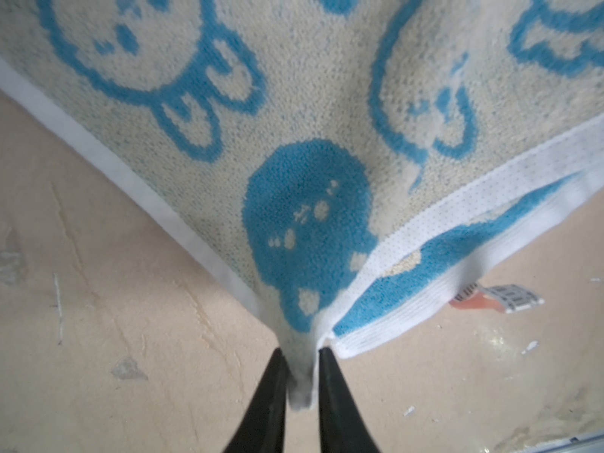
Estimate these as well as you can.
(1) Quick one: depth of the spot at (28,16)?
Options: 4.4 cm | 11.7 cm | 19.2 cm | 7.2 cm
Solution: 7.2 cm
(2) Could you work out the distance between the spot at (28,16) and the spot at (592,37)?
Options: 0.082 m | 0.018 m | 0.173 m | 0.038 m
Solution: 0.173 m
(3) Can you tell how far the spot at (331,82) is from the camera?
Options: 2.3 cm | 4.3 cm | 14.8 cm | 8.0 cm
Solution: 8.0 cm
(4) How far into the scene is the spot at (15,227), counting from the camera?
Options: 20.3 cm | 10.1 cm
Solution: 10.1 cm
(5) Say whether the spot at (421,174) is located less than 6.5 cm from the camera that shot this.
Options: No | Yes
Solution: No
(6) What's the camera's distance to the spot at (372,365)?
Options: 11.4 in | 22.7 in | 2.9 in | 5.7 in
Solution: 5.7 in
